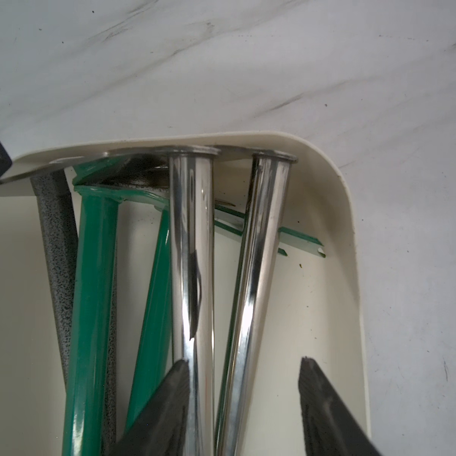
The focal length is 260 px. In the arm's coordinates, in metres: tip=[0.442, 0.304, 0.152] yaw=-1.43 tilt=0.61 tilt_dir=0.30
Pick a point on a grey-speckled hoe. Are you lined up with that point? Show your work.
Grey-speckled hoe: at (57, 244)
Spot straight below the gripper: (258, 335)
Gap right in the picture ≈ -0.148 m
Gap up in the picture ≈ 0.051 m
Picture right, in the arm's axes = (cos(yaw), sin(yaw)) = (cos(-1.43), sin(-1.43)) = (0.140, -0.990)
Picture up, in the arm's axes = (-sin(yaw), cos(yaw)) = (0.990, 0.140)
Move = gap right × picture right + gap up × picture up = -0.148 × (0.140, -0.990) + 0.051 × (0.990, 0.140) = (0.030, 0.154) m
Goal = tip + move = (0.442, 0.304) + (0.030, 0.154) = (0.472, 0.458) m
Length of the move = √(0.030² + 0.154²) = 0.157 m
Lined up (within 0.02 m)? 0.157 ≥ 0.02, so no
